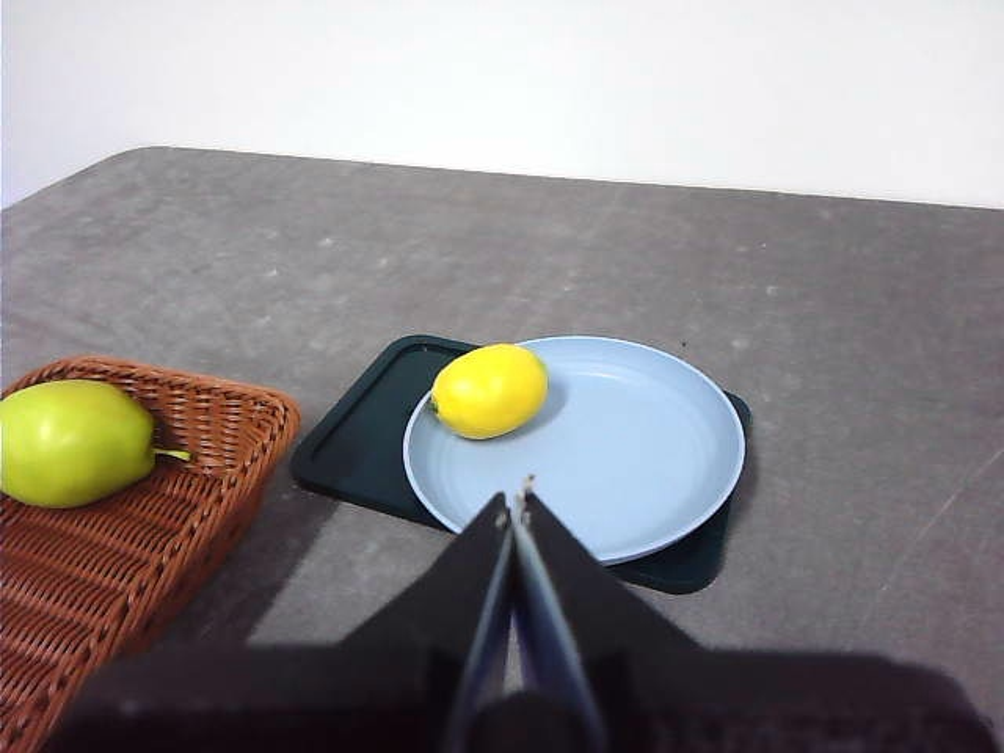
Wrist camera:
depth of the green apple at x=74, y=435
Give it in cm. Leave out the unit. 38.5
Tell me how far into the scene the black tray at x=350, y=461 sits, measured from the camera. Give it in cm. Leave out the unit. 44.7
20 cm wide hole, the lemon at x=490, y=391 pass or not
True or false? true
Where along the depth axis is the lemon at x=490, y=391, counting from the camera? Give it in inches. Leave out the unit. 16.5
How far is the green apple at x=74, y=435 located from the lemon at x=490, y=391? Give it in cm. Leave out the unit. 22.8
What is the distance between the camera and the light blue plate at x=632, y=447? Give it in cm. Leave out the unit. 43.6
